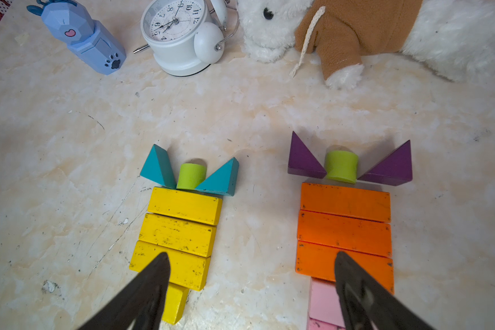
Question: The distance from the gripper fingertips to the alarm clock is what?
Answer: 31.0 centimetres.

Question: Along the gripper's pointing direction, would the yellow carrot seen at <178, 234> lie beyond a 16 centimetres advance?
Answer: No.

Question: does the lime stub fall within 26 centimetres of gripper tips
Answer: Yes.

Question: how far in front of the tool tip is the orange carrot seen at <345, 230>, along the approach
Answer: 8.3 centimetres.

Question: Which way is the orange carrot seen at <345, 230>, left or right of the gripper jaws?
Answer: Right.

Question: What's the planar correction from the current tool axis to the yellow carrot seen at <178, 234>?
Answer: Left 8.4 centimetres, down 8.8 centimetres.

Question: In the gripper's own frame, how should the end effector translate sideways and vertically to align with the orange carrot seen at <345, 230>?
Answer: Right 9.8 centimetres, down 6.4 centimetres.

